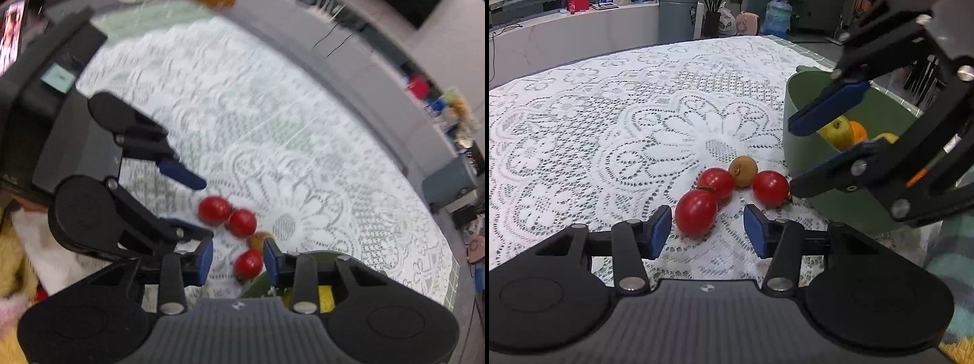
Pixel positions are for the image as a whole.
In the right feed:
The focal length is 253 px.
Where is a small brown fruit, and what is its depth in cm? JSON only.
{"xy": [743, 171], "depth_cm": 21.0}
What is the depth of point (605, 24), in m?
1.361
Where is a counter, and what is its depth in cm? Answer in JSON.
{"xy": [570, 128], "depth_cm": 25.7}
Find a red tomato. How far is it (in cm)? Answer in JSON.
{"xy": [696, 212], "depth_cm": 16.8}
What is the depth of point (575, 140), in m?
0.243
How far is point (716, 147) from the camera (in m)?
0.260
